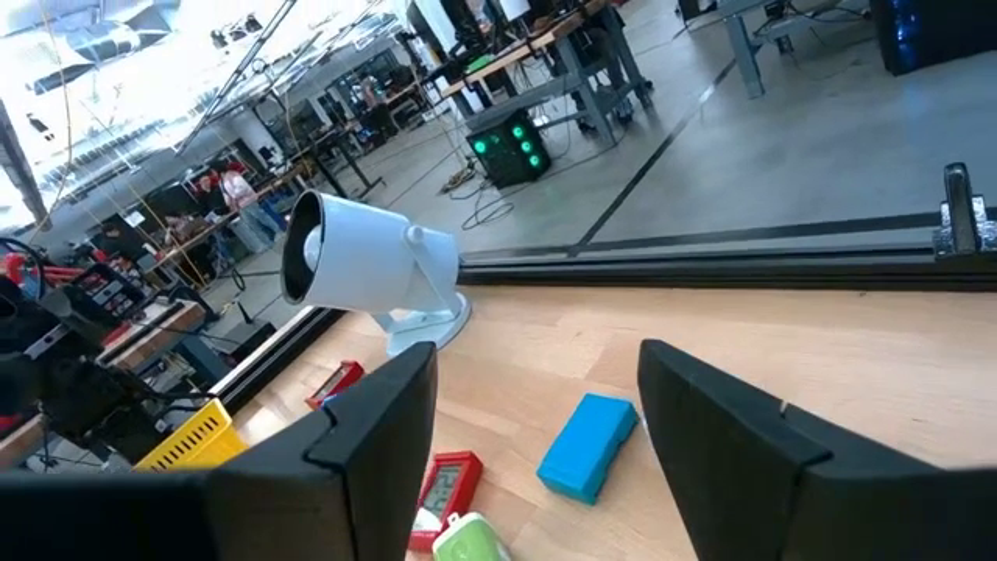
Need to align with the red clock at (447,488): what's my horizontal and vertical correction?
The lateral and vertical move bringing the gripper in line with the red clock at (447,488) is 4.2 cm to the left and 18.4 cm down.
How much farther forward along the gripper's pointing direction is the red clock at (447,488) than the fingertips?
Along the gripper's pointing direction, the red clock at (447,488) lies ahead of the fingertips by 16.0 cm.
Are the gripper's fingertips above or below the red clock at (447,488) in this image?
The gripper's fingertips appear above the red clock at (447,488) in the image.
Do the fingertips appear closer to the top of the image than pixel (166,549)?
Yes.
